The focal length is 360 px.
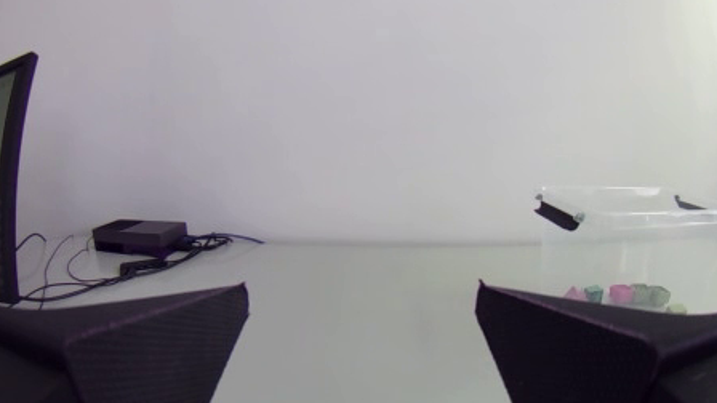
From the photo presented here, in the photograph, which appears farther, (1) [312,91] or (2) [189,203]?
(2) [189,203]

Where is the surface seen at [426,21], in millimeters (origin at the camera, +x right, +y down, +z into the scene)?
(148, -393, 714)

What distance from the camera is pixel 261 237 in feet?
2.776

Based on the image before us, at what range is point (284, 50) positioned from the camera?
0.757 m

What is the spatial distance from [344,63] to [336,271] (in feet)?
1.441

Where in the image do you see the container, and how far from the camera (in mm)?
[650, 227], 286 mm

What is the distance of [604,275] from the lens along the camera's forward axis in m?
0.318

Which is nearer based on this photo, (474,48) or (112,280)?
(112,280)

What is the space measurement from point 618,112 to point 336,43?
689 millimetres

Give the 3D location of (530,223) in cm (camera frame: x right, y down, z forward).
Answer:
(39.6, 5.0, 76.9)

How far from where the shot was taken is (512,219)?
2.534ft

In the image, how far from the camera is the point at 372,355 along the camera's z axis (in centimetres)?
39.7

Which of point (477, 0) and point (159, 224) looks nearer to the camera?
point (477, 0)

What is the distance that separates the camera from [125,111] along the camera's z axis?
825 mm

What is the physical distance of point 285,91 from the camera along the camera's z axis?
0.775 metres

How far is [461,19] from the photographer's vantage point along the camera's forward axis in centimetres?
70.4

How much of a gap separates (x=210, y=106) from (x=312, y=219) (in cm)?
36.9

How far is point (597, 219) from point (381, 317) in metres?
0.310
